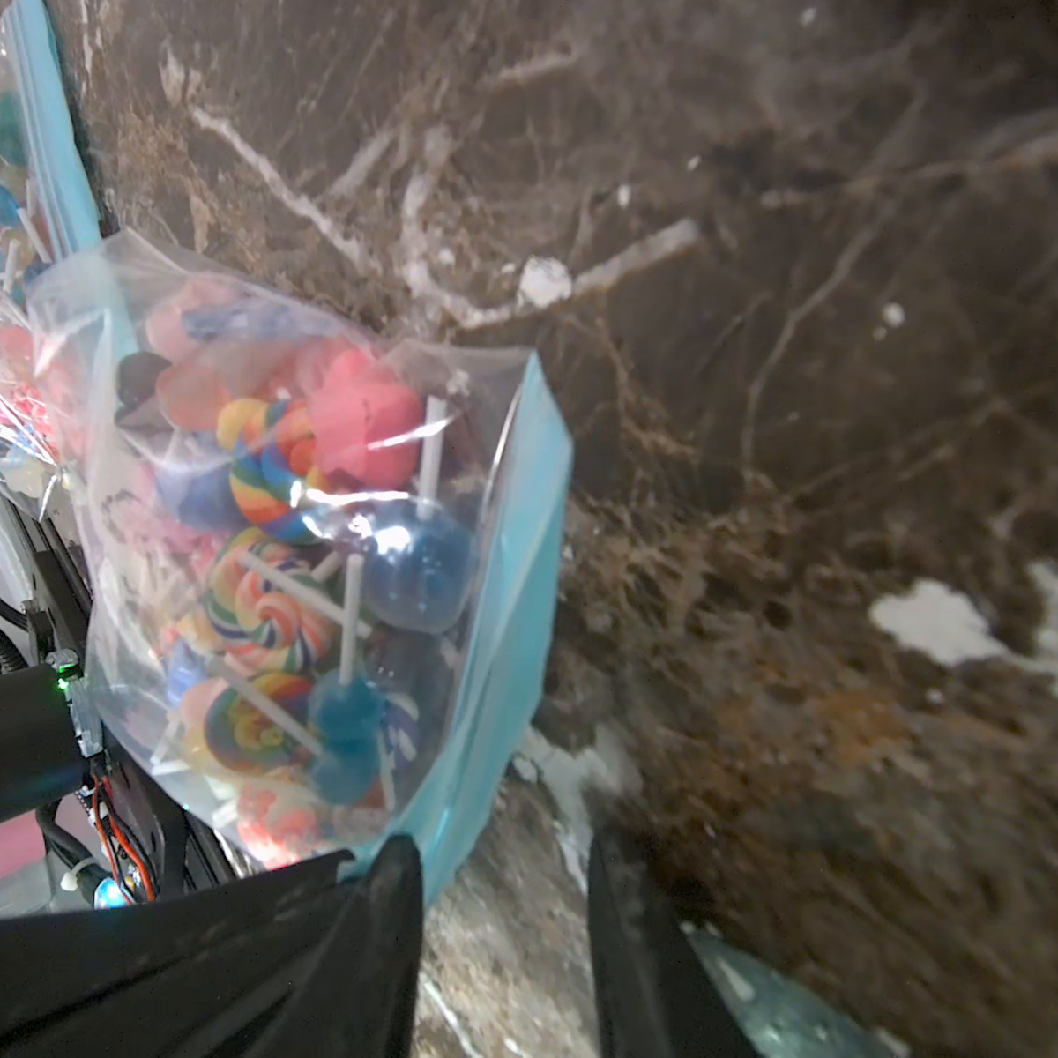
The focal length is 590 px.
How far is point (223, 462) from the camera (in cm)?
12.1
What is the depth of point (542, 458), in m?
0.091
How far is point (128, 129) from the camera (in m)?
0.179
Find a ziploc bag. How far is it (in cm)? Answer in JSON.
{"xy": [322, 479], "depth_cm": 11.1}
